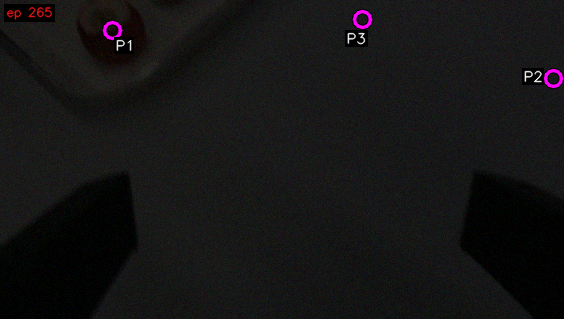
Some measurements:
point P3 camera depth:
18 cm.
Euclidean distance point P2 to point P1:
21 cm.
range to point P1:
15 cm.
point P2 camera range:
17 cm.
